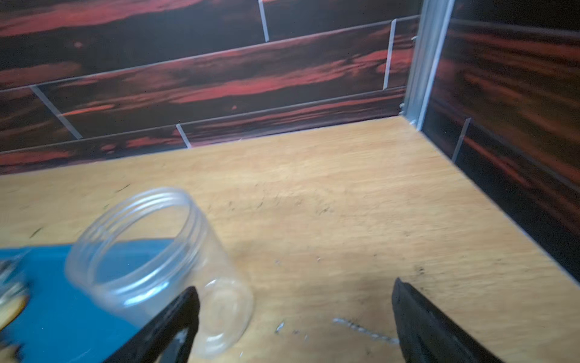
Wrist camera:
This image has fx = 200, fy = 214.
what correction lines the end effector up with the blue tray @ (x=63, y=330)? horizontal and vertical
(in inches) Don't use digits.
Left: nine inches / down: five inches
Determine whether the jar @ (x=176, y=248) is within 2 inches of the end-effector fingertips. (yes/no)
No
How far forward until the jaws are level with the blue tray @ (x=63, y=330) in inches? Don't use digits.
Two inches
